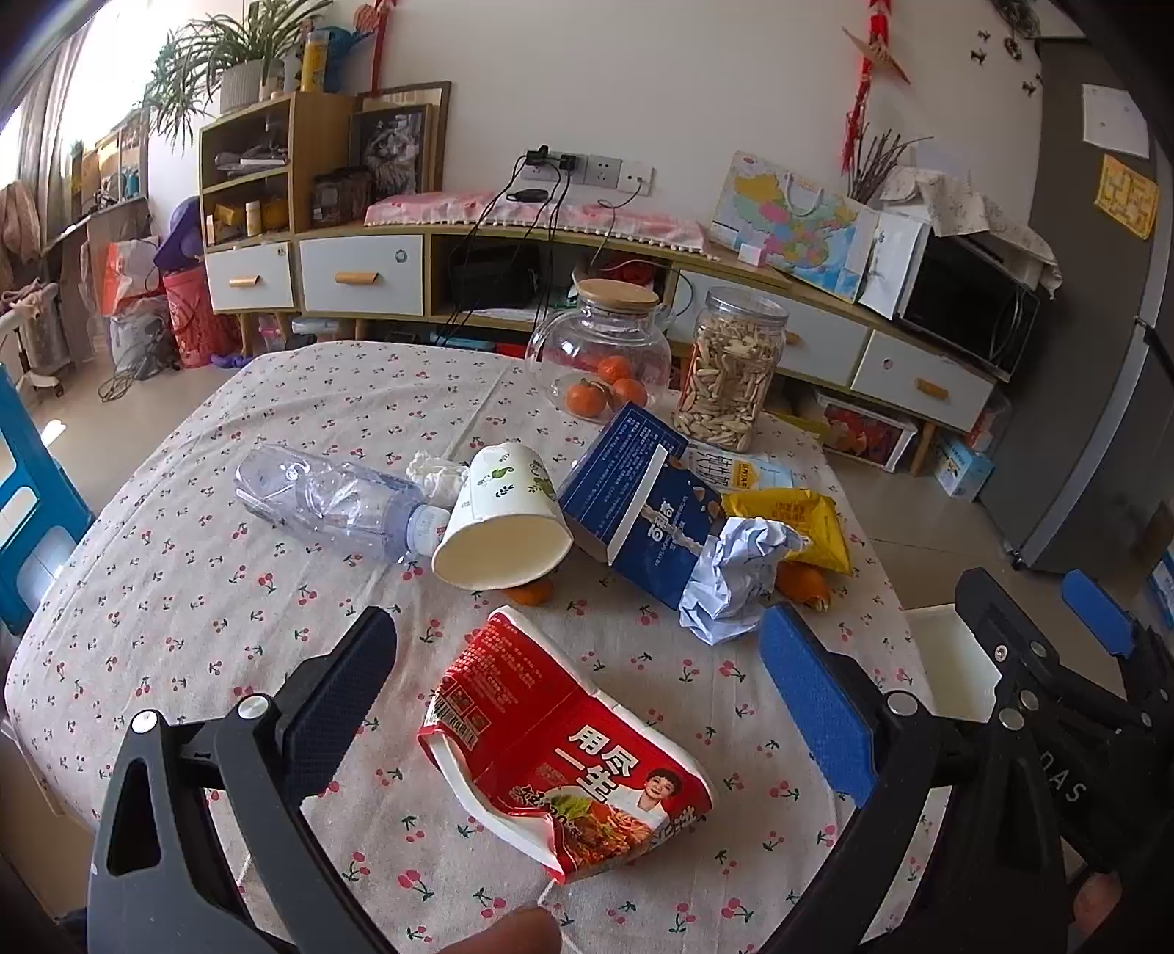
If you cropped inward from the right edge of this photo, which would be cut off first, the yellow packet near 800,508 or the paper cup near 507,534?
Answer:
the yellow packet
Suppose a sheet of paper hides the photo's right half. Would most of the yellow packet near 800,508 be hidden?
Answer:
yes
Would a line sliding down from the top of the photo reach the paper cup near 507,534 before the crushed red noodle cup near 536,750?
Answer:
yes
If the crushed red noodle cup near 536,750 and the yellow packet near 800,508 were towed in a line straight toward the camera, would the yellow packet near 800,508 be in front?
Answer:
no
